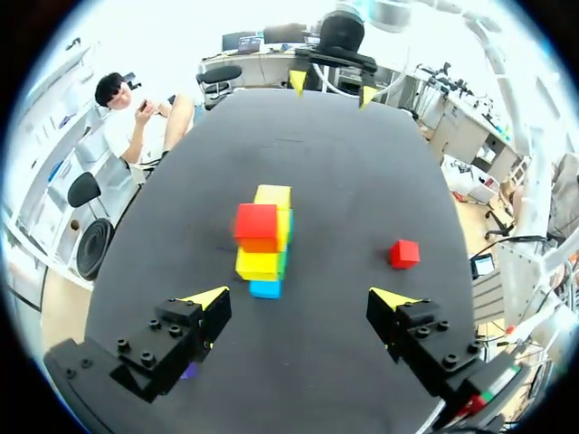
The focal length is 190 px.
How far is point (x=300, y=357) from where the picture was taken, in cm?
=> 18.0 centimetres.
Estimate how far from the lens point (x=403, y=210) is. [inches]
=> 11.8 inches.
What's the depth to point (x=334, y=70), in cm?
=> 181.7 centimetres.
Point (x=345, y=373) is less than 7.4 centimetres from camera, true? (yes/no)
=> No.
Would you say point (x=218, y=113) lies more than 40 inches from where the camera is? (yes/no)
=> No.
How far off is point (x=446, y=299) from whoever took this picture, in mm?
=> 211 millimetres.
